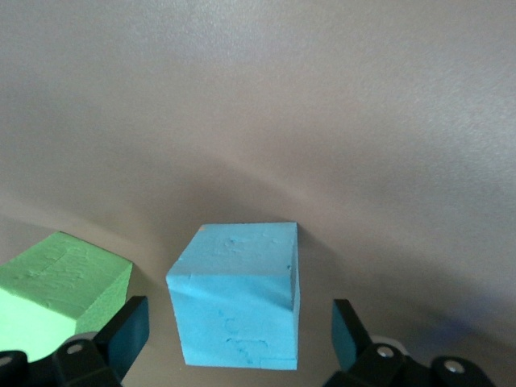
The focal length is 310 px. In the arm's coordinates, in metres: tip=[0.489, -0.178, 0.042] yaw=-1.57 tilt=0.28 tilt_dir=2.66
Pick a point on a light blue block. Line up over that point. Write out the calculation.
Light blue block: pixel (239, 303)
Going straight down, the gripper lands at: (240, 315)
Error right in the picture ≈ 0.002 m
Error up in the picture ≈ 0.014 m
Picture right, in the arm's axes = (cos(yaw), sin(yaw)) = (cos(-1.57), sin(-1.57)) = (0.001, -1.000)
Picture up, in the arm's axes = (-sin(yaw), cos(yaw)) = (1.000, 0.001)
Move = error right × picture right + error up × picture up = 0.002 × (0.001, -1.000) + 0.014 × (1.000, 0.001) = (0.014, -0.002) m
Goal = tip + move = (0.489, -0.178) + (0.014, -0.002) = (0.503, -0.180) m
Length of the move = √(0.014² + (-0.002)²) = 0.014 m
Lined up to begin with (within 0.02 m)? 0.014 < 0.02, so yes
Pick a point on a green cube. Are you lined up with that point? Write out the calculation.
Green cube: pixel (60, 290)
Going straight down, the gripper lands at: (240, 315)
Error right in the picture ≈ -0.109 m
Error up in the picture ≈ 0.003 m
Picture right, in the arm's axes = (cos(yaw), sin(yaw)) = (cos(-1.57), sin(-1.57)) = (0.001, -1.000)
Picture up, in the arm's axes = (-sin(yaw), cos(yaw)) = (1.000, 0.001)
Move = error right × picture right + error up × picture up = -0.109 × (0.001, -1.000) + 0.003 × (1.000, 0.001) = (0.003, 0.109) m
Goal = tip + move = (0.489, -0.178) + (0.003, 0.109) = (0.492, -0.069) m
Length of the move = √(0.003² + 0.109²) = 0.109 m
Lined up (within 0.02 m)? 0.109 ≥ 0.02, so no
